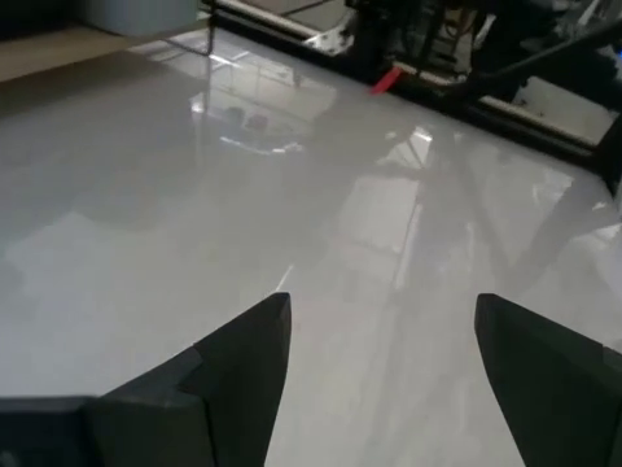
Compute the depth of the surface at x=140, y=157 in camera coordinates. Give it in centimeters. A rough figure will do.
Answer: roughly 32 cm
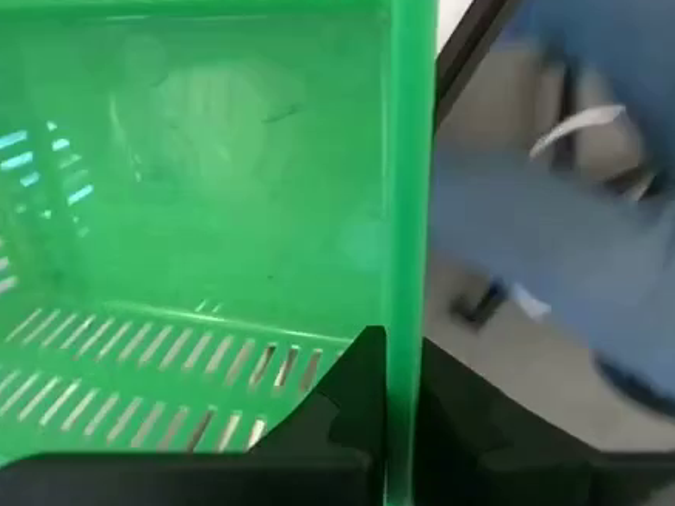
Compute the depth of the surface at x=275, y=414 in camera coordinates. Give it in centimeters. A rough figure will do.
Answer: roughly 18 cm
